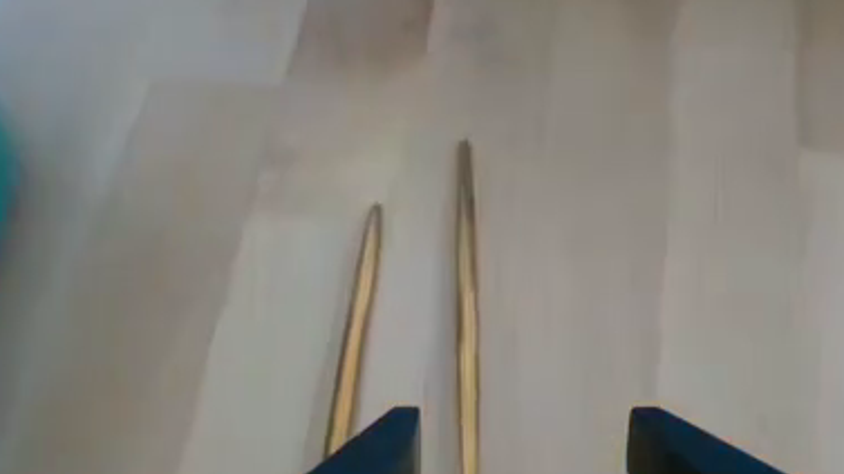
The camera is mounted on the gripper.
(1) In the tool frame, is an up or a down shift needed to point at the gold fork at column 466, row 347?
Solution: down
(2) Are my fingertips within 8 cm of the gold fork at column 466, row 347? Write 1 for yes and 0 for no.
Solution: 0
